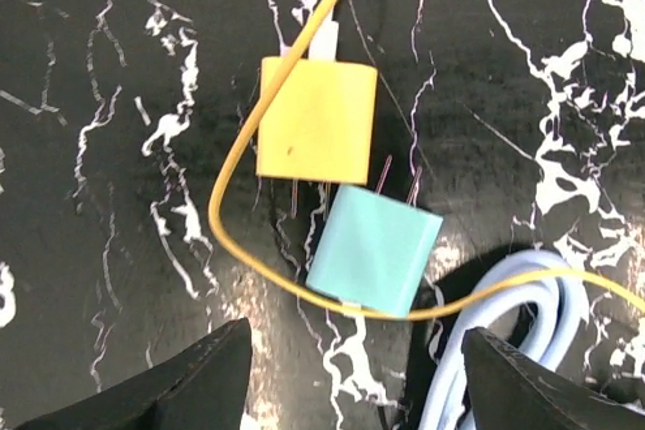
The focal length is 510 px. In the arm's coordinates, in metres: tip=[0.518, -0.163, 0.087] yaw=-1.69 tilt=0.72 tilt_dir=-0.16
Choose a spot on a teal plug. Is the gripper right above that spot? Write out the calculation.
Teal plug: pixel (378, 240)
Going straight down, the gripper lands at: (356, 298)
Gap right in the image: about 0.008 m
Gap up in the image: about 0.022 m
Image right, in the arm's axes = (cos(yaw), sin(yaw)) = (cos(-1.69), sin(-1.69)) = (-0.119, -0.993)
Image up, in the arm's axes = (-sin(yaw), cos(yaw)) = (0.993, -0.119)
Move = gap right * image right + gap up * image up = 0.008 * (-0.119, -0.993) + 0.022 * (0.993, -0.119) = (0.021, -0.011) m
New position = tip + move = (0.518, -0.163) + (0.021, -0.011) = (0.539, -0.174) m
Distance to move = sqrt(0.021^2 + (-0.011)^2) = 0.024 m
Lined up (within 0.02 m)? 0.024 >= 0.02, so no
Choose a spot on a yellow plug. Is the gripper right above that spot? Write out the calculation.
Yellow plug: pixel (317, 127)
Going straight down, the gripper lands at: (356, 298)
Gap right in the image: about -0.015 m
Gap up in the image: about 0.064 m
Image right, in the arm's axes = (cos(yaw), sin(yaw)) = (cos(-1.69), sin(-1.69)) = (-0.119, -0.993)
Image up, in the arm's axes = (-sin(yaw), cos(yaw)) = (0.993, -0.119)
Move = gap right * image right + gap up * image up = -0.015 * (-0.119, -0.993) + 0.064 * (0.993, -0.119) = (0.065, 0.007) m
New position = tip + move = (0.518, -0.163) + (0.065, 0.007) = (0.583, -0.156) m
Distance to move = sqrt(0.065^2 + 0.007^2) = 0.065 m
Lined up (within 0.02 m)? 0.065 >= 0.02, so no
